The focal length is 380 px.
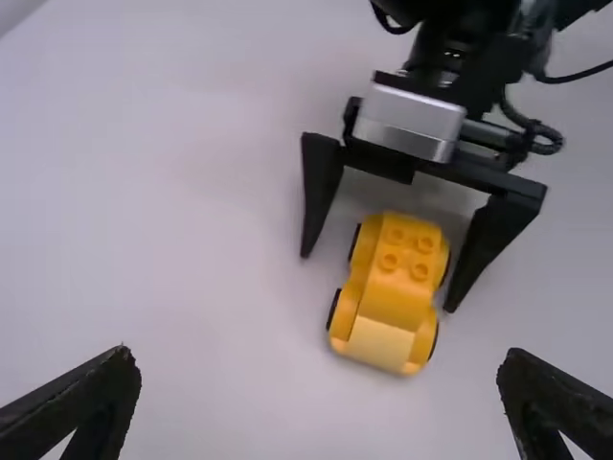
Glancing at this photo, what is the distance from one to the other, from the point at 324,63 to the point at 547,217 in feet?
0.78

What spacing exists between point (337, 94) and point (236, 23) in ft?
0.50

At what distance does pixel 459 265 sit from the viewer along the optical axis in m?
0.22

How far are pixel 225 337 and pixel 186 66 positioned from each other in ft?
0.87

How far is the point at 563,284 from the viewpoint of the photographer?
24.9cm

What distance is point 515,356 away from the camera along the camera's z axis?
0.09 metres

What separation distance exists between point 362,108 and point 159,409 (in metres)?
0.19

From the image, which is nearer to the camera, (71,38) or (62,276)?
(62,276)

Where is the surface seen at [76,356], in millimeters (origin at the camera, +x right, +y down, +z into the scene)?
(-141, 73, 219)

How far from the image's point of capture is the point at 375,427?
203mm

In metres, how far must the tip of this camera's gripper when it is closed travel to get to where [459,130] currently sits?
0.11

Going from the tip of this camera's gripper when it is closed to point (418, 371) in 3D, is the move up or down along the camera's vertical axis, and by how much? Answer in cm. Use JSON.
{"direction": "down", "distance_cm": 4.6}

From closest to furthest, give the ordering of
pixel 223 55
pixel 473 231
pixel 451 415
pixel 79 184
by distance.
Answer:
pixel 451 415
pixel 473 231
pixel 79 184
pixel 223 55

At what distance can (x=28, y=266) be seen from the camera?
248 mm

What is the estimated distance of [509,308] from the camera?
240mm

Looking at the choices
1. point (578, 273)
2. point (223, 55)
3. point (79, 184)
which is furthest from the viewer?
point (223, 55)

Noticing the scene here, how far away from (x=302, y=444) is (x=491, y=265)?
16.6cm

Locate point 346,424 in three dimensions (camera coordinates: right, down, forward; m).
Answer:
(0.017, 0.104, 0.204)

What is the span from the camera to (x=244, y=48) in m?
0.37

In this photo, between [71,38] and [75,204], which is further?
[71,38]

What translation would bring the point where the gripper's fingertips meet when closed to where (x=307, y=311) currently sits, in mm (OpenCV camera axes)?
(-5, 15, 141)

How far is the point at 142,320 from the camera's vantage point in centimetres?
23.1

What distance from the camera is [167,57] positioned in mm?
363

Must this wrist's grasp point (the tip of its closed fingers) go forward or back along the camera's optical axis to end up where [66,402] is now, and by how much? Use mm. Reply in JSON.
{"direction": "back", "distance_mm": 26}

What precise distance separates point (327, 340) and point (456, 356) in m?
0.08

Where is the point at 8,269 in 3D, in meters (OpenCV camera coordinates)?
(-0.204, 0.024, 0.247)

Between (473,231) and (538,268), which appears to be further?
(538,268)
